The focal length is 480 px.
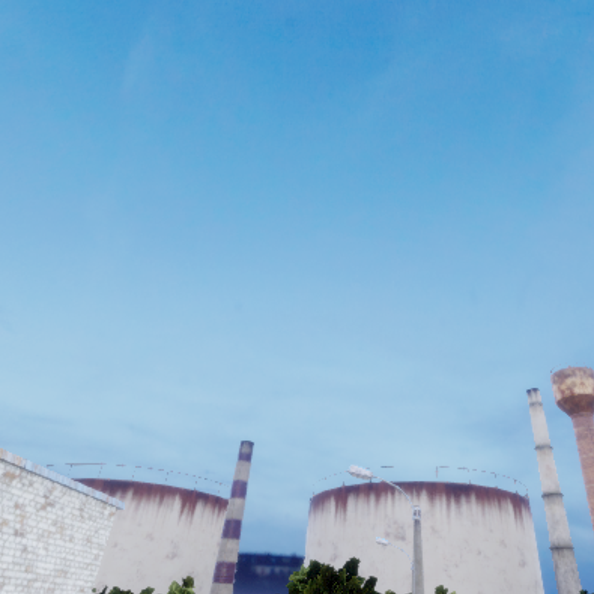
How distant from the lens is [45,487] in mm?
26503

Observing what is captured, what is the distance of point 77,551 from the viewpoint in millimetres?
28865

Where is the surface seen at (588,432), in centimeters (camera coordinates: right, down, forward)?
(4829, 2206, 7307)

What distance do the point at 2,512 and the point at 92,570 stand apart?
868 centimetres

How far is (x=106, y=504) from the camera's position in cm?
3126

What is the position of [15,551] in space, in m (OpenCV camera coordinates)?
(-12.14, 11.33, 24.79)

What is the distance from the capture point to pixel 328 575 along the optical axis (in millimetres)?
42086

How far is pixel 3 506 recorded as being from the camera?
24066mm

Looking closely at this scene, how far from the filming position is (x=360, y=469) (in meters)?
17.5

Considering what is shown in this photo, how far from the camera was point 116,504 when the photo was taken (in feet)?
104

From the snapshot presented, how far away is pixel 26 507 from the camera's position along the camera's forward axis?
25.3m

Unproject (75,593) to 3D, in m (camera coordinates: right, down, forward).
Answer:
(-11.13, 15.60, 28.82)

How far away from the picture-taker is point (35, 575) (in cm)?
2597
